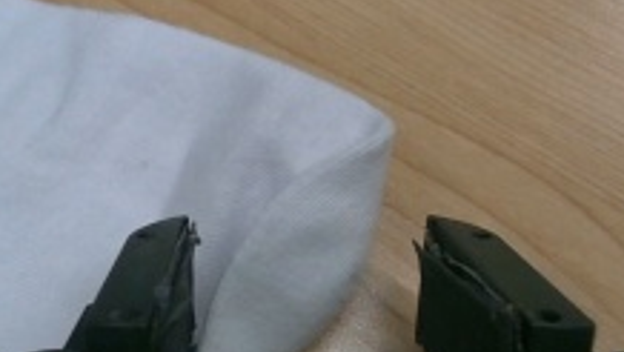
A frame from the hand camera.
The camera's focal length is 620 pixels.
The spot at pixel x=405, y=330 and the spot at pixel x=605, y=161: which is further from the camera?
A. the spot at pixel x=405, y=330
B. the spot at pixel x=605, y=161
B. the spot at pixel x=605, y=161
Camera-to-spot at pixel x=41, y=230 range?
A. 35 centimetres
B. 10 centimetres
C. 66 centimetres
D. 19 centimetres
B. 10 centimetres
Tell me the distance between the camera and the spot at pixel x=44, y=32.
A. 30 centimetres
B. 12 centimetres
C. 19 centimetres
B. 12 centimetres
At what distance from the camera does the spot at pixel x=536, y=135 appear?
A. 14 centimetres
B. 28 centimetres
A. 14 centimetres
